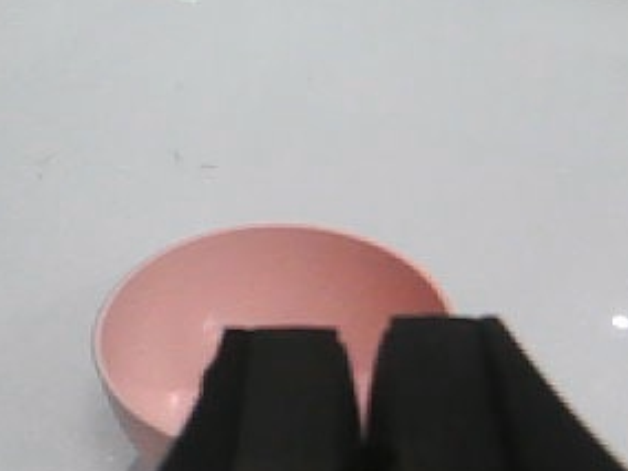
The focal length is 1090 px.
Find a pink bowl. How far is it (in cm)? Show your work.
Location: (246, 275)
Endpoints: (97, 366), (434, 283)
Apparent size = √((434 - 97)² + (366 - 283)²) = 347 px
True size ≈ 13.2 cm
Distance from the camera = focal length × true size / apparent size = 1090 × 13.2 / 347 = 41.5 cm
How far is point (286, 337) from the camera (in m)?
0.104
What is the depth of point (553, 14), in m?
0.842
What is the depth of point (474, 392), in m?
0.099
